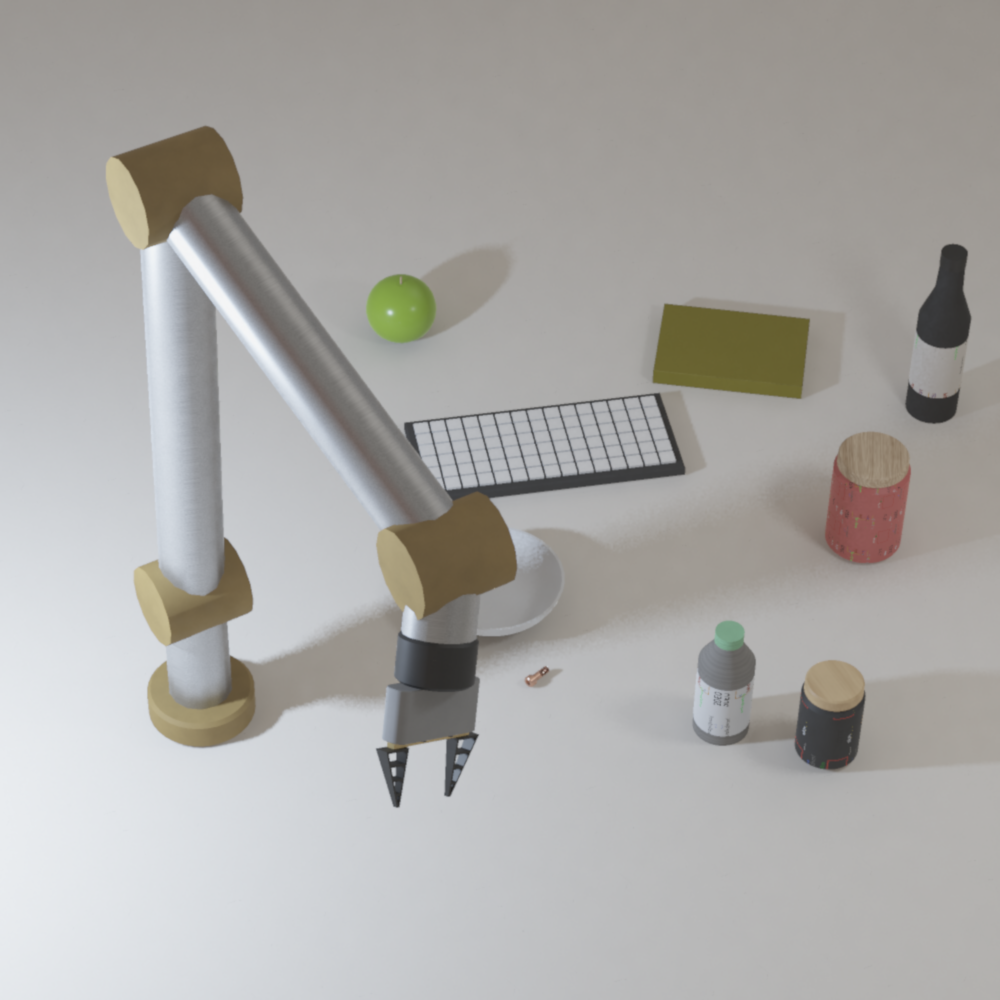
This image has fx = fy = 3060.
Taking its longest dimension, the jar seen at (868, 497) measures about 0.15 m.
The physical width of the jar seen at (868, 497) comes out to 0.08 m.
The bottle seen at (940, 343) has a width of 0.06 m.
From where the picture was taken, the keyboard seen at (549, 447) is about 3.47 m away.
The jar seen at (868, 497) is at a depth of 3.29 m.
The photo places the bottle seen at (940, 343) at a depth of 3.45 m.
